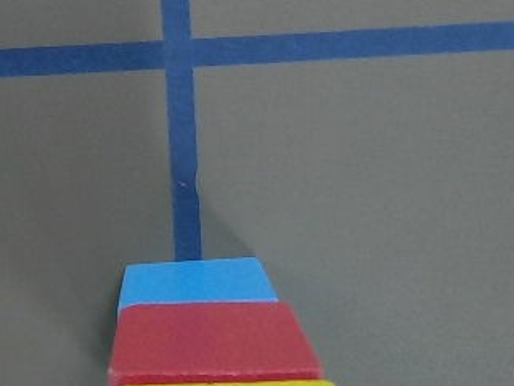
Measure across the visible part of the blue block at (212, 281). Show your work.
Actual size ~ 4.8 cm
Opposite edges: (120, 291), (267, 276)
Size in the image = sqrt((267 - 120)**2 + (291 - 276)**2) = 148 px
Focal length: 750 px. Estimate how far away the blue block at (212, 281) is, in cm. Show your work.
Depth = focal length * actual size / size in the image = 750 * 4.8 / 148 = 24.3 cm
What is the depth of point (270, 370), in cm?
17.7
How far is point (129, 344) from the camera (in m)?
0.194
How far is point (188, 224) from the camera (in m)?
0.270
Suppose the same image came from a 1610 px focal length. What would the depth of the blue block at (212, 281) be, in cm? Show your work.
Depth = focal length * actual size / size in the image = 1610 * 4.8 / 148 = 52.2 cm
